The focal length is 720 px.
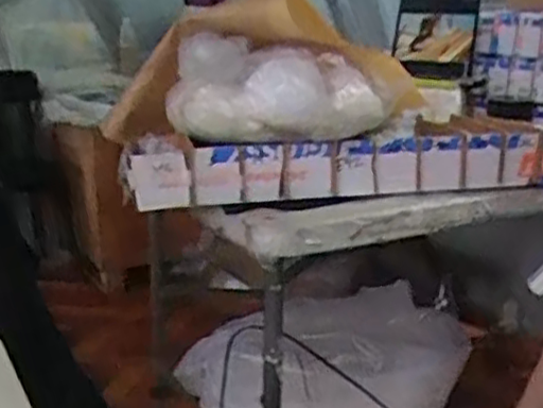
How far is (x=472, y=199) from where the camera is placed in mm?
1005

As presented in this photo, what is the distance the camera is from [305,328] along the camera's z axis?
1416 millimetres

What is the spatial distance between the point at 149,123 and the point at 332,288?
2.869ft

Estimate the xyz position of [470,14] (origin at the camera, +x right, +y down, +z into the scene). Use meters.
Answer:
(0.420, -0.400, 1.521)

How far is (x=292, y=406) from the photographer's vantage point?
1.290 m

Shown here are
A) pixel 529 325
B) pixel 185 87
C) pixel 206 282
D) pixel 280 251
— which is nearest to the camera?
pixel 280 251

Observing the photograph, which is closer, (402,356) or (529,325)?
(402,356)

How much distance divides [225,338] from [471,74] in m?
0.727

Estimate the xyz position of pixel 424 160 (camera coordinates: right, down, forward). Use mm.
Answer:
(214, -60, 1005)

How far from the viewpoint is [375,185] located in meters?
0.994

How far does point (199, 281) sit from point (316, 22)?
5.722ft

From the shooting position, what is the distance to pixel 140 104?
3.848ft

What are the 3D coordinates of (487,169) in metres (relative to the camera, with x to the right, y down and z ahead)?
(0.307, -0.049, 1.023)

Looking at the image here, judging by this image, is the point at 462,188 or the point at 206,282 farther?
the point at 206,282

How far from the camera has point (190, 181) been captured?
949 millimetres

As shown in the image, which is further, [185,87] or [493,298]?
[493,298]

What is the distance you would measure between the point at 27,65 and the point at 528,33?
6.445 ft

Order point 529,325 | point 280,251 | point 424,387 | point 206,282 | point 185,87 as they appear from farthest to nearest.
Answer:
point 206,282 → point 529,325 → point 424,387 → point 185,87 → point 280,251

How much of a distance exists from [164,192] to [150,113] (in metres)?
0.311

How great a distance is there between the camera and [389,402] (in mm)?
1368

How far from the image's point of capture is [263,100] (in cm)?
91.5

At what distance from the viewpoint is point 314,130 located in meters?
0.932

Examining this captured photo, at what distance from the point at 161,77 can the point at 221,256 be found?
143.2 cm
